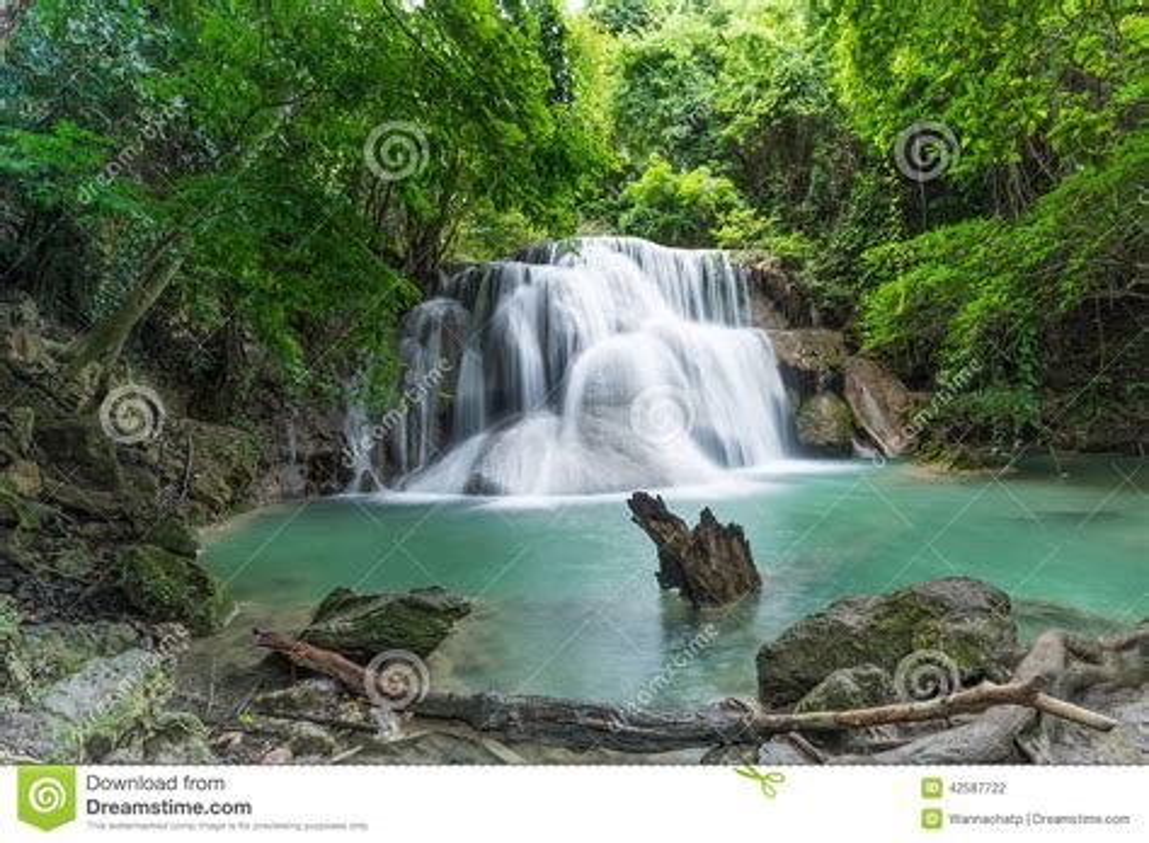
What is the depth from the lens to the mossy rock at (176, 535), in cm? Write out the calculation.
Edge pixels: (147, 532), (200, 554)
Physical span across the line of sight ≈ 42.5 cm
Span in the image = sqrt((200 - 147)^2 + (554 - 532)^2) = 57 px
Focal length ≈ 750 px
Depth = focal length * physical span / span in the image = 750 * 42.5 / 57 = 559.2 cm
